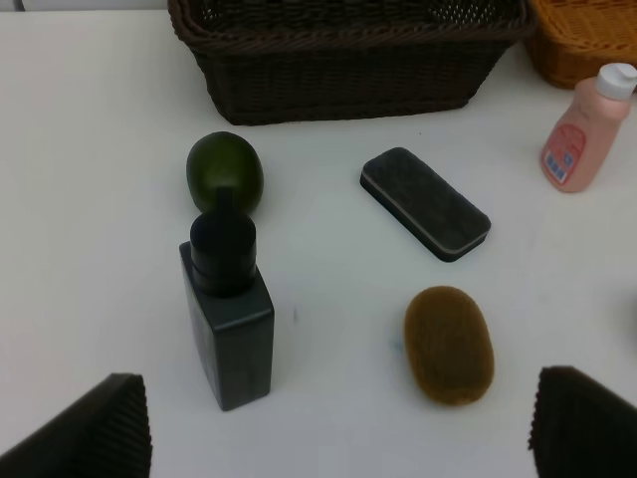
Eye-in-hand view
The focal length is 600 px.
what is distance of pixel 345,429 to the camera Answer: 385 mm.
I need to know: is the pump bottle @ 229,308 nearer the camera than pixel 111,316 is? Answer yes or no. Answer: Yes.
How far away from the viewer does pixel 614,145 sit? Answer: 570 mm.
